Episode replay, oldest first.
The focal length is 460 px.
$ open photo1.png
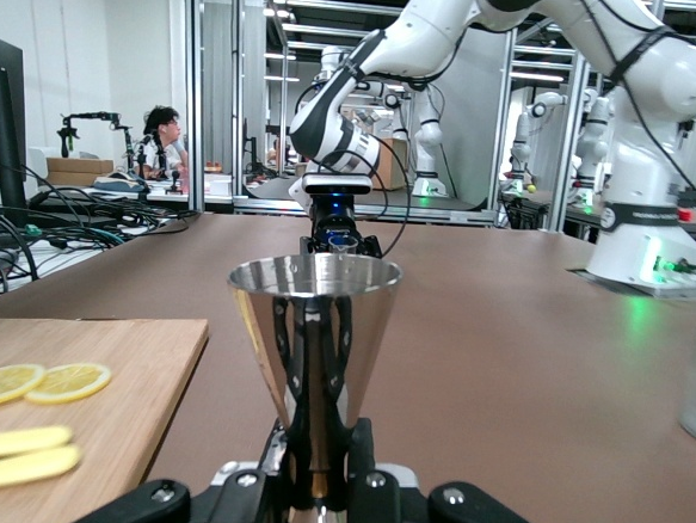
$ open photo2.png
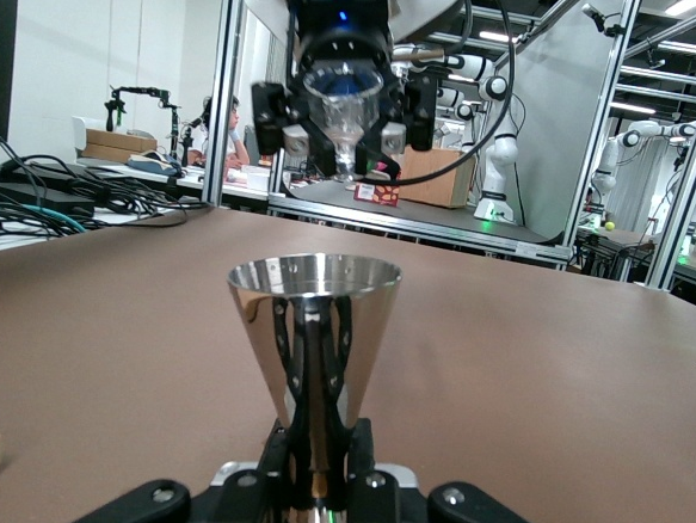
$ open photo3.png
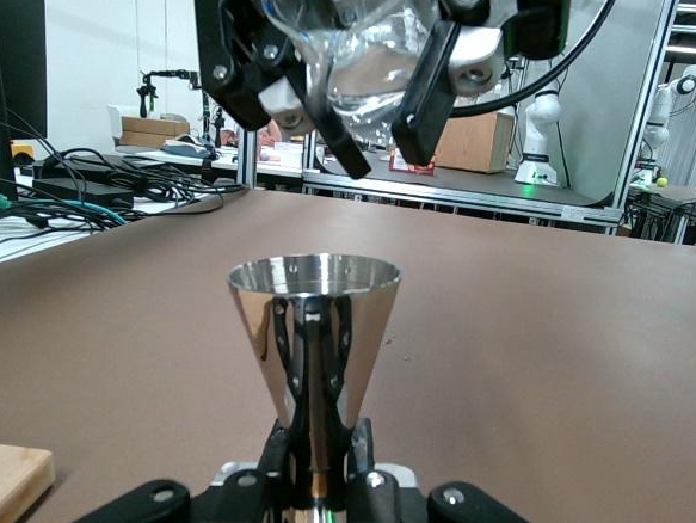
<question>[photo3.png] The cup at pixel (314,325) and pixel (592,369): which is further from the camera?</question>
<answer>Farther: pixel (592,369)</answer>
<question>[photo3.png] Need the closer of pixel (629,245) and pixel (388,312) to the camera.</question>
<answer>That would be pixel (388,312).</answer>
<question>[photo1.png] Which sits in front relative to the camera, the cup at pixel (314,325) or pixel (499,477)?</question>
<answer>Looks like the cup at pixel (314,325).</answer>
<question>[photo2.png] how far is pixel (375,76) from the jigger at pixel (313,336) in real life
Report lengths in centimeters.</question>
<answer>The distance is about 25.3 centimeters.</answer>
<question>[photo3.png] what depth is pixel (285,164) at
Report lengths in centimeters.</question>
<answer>It's about 193.0 centimeters away.</answer>
